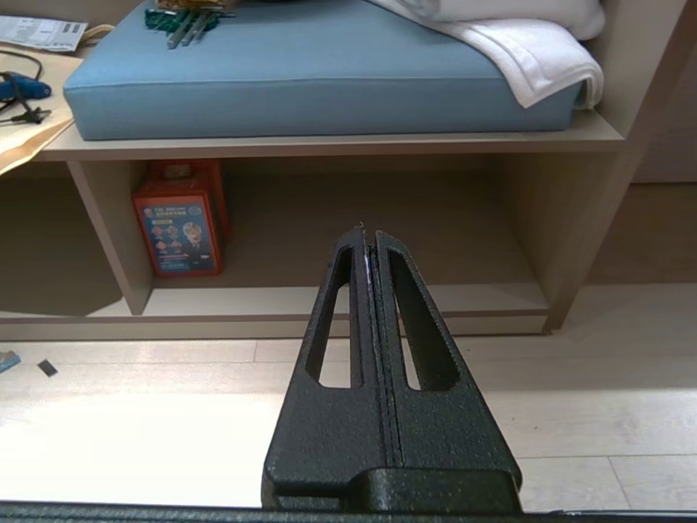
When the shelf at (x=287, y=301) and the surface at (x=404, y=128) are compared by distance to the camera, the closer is the surface at (x=404, y=128).
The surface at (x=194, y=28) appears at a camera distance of 0.711 m.
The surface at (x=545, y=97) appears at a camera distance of 0.654 m.
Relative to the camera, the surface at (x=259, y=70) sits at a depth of 0.633 m.
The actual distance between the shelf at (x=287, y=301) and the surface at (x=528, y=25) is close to 0.601 m.
